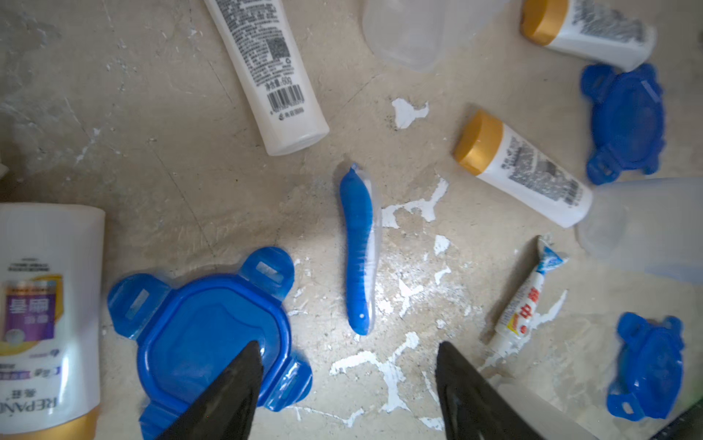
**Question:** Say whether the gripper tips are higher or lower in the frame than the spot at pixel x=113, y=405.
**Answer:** higher

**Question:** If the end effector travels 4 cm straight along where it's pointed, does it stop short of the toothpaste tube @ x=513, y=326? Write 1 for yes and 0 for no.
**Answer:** 1

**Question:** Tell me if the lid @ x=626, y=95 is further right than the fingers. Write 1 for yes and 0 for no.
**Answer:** 1

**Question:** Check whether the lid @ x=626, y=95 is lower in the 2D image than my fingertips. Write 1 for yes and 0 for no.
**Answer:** 0

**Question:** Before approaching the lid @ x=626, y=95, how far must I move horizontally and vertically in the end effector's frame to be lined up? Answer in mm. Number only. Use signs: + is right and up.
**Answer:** [+259, +79]

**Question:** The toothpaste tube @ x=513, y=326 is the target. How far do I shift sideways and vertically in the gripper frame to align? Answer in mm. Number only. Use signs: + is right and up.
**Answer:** [+131, -74]

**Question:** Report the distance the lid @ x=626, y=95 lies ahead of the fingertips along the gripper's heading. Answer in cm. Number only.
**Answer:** 19.1

